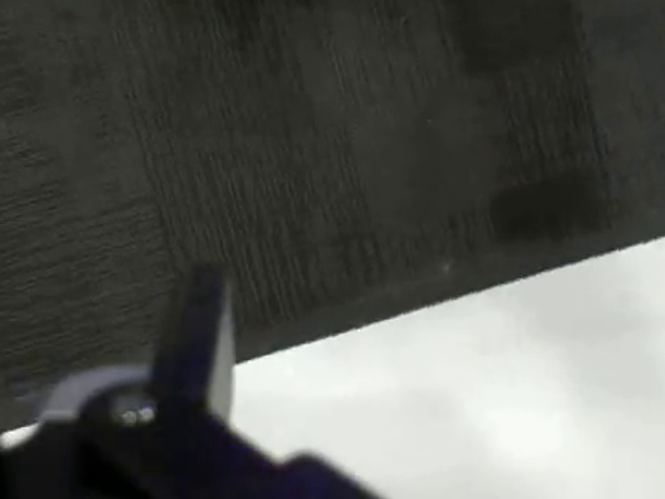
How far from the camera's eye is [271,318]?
1.433 meters

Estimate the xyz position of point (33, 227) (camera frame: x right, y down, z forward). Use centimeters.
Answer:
(-37.4, -2.8, 136.7)

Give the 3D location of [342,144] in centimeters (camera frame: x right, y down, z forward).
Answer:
(1.3, -13.6, 140.1)

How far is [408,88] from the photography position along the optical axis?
1.400 m

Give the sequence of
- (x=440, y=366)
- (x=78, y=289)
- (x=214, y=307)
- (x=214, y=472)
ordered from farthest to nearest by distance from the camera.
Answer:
1. (x=78, y=289)
2. (x=440, y=366)
3. (x=214, y=307)
4. (x=214, y=472)

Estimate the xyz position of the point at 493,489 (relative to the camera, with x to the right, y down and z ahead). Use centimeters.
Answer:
(13.4, 19.8, 92.7)

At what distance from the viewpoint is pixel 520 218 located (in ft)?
4.789

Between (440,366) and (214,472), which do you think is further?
(440,366)

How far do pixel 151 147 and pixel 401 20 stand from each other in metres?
0.355

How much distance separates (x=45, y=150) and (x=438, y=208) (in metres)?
0.507

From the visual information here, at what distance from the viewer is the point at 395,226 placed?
143.3 centimetres

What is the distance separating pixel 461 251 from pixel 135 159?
17.40 inches

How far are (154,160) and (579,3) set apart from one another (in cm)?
58.4

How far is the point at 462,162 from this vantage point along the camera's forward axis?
1431 mm

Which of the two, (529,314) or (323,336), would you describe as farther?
(323,336)

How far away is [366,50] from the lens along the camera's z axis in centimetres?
138.3

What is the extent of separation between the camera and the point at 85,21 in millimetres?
1327

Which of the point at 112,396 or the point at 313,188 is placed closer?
the point at 112,396

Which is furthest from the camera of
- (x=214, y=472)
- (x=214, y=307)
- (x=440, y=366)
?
(x=440, y=366)

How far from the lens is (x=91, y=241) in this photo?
1.379m

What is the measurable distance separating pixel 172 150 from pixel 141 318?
0.221 m

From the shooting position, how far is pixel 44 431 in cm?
12.1

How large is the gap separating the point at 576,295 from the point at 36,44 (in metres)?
0.722
